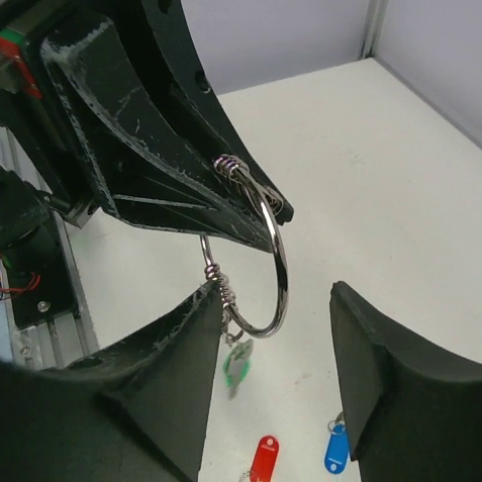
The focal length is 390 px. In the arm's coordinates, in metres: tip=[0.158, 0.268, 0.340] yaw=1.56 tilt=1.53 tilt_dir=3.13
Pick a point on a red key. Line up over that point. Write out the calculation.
Red key: at (266, 454)
Going straight down, the gripper lands at: (262, 446)
Offset right in the picture ~ 0.004 m
Offset up in the picture ~ -0.008 m
Picture right, in the arm's axes = (cos(yaw), sin(yaw)) = (cos(1.56), sin(1.56)) = (0.011, 1.000)
Picture up, in the arm's axes = (-sin(yaw), cos(yaw)) = (-1.000, 0.011)
Move = offset right * picture right + offset up * picture up = 0.004 * (0.011, 1.000) + (-0.008) * (-1.000, 0.011) = (0.008, 0.004) m
New position = tip + move = (0.158, 0.268) + (0.008, 0.004) = (0.166, 0.272) m
Distance to move = sqrt(0.008**2 + 0.004**2) = 0.009 m
Lined up already (within 0.02 m)? 0.009 < 0.02, so yes
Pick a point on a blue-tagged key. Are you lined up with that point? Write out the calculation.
Blue-tagged key: at (338, 451)
Going straight down, the gripper lands at: (262, 446)
Offset right in the picture ~ 0.079 m
Offset up in the picture ~ -0.004 m
Picture right, in the arm's axes = (cos(yaw), sin(yaw)) = (cos(1.56), sin(1.56)) = (0.011, 1.000)
Picture up, in the arm's axes = (-sin(yaw), cos(yaw)) = (-1.000, 0.011)
Move = offset right * picture right + offset up * picture up = 0.079 * (0.011, 1.000) + (-0.004) * (-1.000, 0.011) = (0.005, 0.079) m
New position = tip + move = (0.158, 0.268) + (0.005, 0.079) = (0.163, 0.347) m
Distance to move = sqrt(0.005**2 + 0.079**2) = 0.079 m
Lined up (within 0.02 m)? 0.079 >= 0.02, so no
